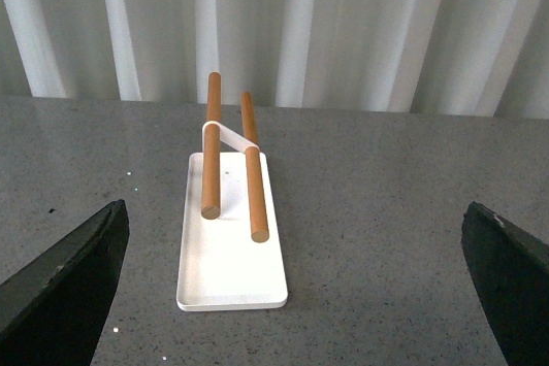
**Is the tool tip left of the white tray at column 227, row 270?
A: Yes B: No**
B

**How far to go forward till I'm level with the white tray at column 227, row 270?
A: 22 centimeters B: 11 centimeters**
A

**In the end effector frame, what up/down move lines me up with the white tray at column 227, row 270?
A: 26 centimeters down B: 26 centimeters up**
A

